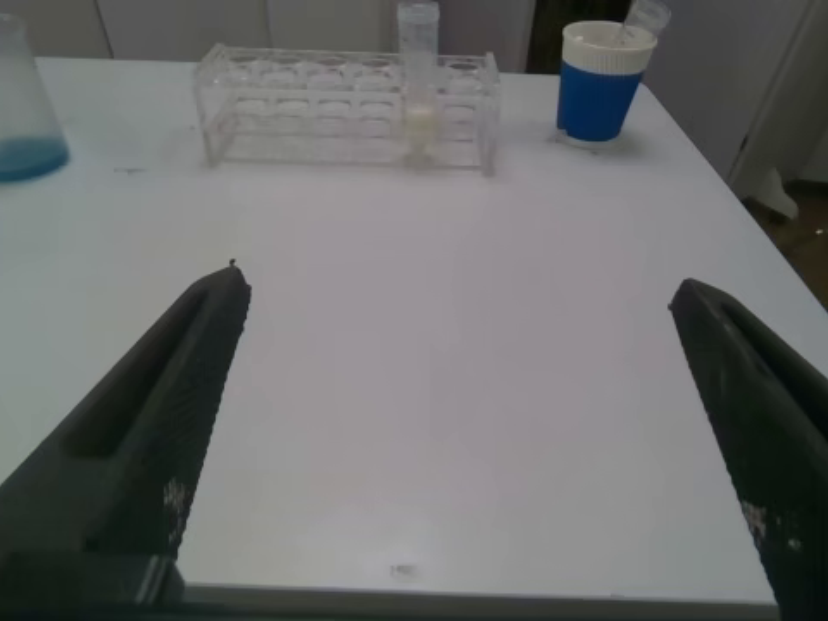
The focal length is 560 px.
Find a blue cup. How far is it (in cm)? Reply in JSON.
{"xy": [608, 57], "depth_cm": 44.7}
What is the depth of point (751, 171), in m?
1.587
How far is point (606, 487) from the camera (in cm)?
25.0
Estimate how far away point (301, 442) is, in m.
0.264
